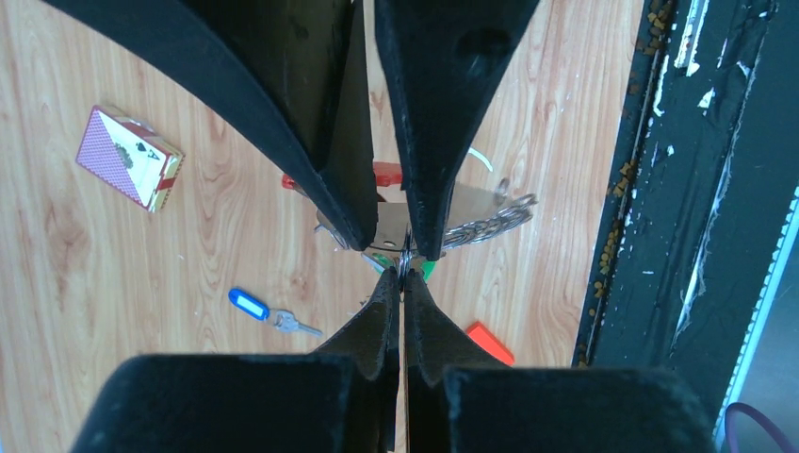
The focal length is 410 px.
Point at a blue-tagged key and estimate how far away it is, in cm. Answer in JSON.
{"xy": [253, 307], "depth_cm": 42.3}
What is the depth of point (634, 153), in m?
0.35
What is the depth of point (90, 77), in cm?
40.0
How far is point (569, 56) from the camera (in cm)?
32.6
